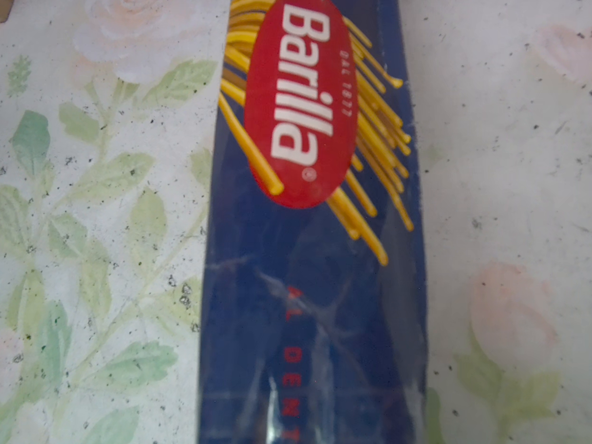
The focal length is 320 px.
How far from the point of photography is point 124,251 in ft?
0.622

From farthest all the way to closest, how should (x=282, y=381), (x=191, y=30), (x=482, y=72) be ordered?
(x=191, y=30), (x=482, y=72), (x=282, y=381)

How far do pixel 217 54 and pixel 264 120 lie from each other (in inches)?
6.11

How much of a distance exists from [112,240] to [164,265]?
1.58 inches

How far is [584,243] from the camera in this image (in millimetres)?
134

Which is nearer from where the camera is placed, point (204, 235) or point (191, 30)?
point (204, 235)

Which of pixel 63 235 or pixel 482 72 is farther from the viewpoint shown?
pixel 63 235

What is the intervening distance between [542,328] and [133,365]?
197 mm

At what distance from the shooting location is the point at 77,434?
16.5 centimetres

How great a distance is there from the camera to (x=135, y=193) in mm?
199

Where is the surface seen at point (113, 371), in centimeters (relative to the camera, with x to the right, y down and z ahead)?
(-9.7, 7.5, 17.0)

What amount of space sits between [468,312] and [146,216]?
0.179 meters

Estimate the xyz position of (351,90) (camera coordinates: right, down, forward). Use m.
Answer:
(0.016, -0.035, 0.093)

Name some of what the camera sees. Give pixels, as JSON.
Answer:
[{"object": "dark blue Barilla pack", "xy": [313, 314]}]

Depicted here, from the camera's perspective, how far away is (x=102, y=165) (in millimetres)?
212

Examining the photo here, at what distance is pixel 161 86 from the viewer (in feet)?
0.717

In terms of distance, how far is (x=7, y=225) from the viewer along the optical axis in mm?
217

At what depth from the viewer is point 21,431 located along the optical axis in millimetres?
173
